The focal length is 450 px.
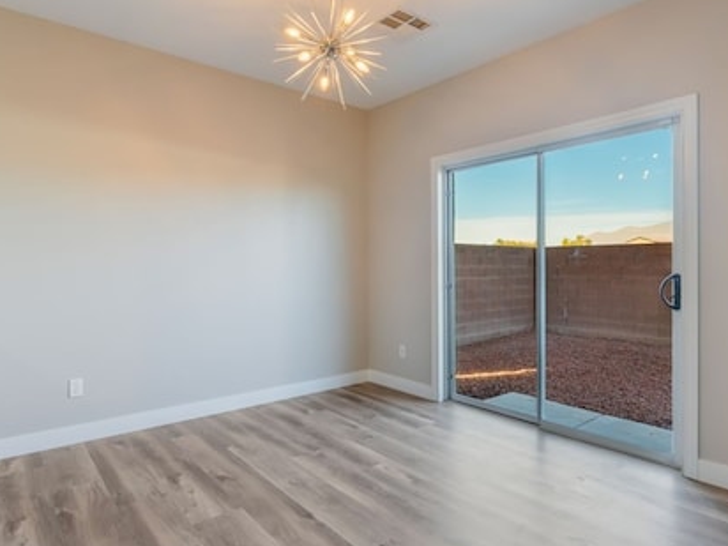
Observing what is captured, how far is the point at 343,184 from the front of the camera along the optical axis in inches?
186

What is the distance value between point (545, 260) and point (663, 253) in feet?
2.66

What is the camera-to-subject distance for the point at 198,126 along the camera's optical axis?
3.80 meters

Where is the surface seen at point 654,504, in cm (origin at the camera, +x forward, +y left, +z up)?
(231, -152, -120)

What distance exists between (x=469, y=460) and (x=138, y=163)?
3.21 m

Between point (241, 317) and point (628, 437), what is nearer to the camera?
point (628, 437)

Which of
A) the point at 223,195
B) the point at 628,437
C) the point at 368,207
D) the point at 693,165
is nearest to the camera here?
the point at 693,165

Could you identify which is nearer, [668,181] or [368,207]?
[668,181]

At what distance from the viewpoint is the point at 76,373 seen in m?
3.33

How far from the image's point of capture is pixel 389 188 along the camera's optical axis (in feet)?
15.3

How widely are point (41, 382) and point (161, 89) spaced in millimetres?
2293

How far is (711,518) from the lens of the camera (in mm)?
2167

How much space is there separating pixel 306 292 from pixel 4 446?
2.43 metres

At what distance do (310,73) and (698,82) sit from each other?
2.90 meters

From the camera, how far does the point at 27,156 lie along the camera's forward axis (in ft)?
10.3

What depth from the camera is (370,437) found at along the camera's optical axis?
334 cm

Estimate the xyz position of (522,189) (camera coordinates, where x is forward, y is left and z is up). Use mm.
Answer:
(3642, -1305, 686)

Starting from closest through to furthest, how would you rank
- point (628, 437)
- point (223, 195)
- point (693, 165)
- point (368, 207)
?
point (693, 165) → point (628, 437) → point (223, 195) → point (368, 207)

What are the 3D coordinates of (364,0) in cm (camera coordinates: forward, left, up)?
(282, -1, 171)

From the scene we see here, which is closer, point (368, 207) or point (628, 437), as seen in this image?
point (628, 437)

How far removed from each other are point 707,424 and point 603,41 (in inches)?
97.9

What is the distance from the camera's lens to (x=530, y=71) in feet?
11.0

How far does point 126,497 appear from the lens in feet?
8.42
